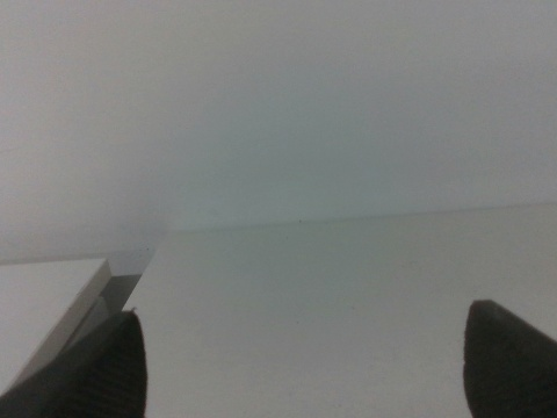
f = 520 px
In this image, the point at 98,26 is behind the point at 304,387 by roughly 192 millimeters.
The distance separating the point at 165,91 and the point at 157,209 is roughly 152 millimeters.
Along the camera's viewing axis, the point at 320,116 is 607 millimeters out.
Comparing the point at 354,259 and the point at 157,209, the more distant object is the point at 157,209.
